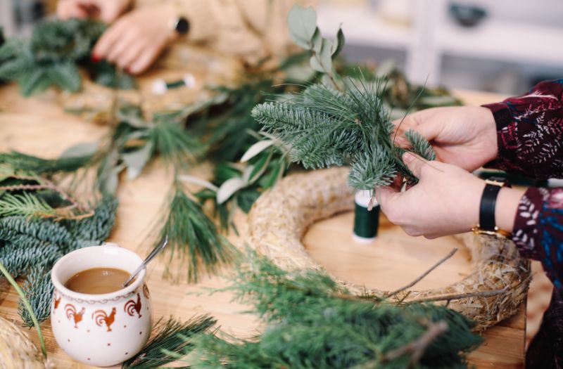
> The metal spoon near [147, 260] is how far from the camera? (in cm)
78.2 centimeters
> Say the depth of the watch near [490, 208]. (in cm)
75.2 centimeters
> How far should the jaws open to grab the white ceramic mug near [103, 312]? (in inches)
3.5 inches
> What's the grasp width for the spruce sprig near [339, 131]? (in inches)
3.4 inches
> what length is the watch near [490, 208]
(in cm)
5.2 centimeters
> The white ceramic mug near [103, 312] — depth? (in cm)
74.8 centimeters
